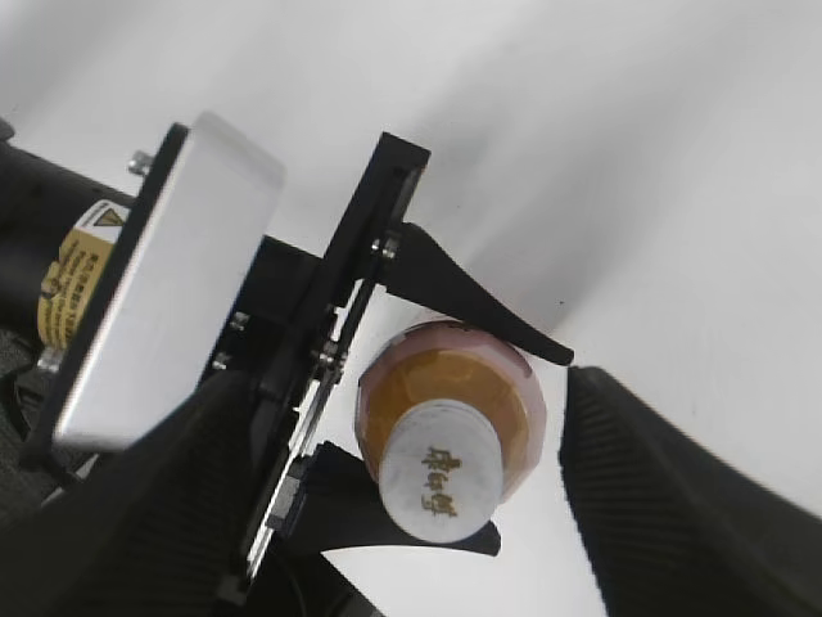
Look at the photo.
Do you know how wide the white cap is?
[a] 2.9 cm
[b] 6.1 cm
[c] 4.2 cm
a
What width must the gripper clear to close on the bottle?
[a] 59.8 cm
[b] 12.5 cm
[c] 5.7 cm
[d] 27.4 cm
c
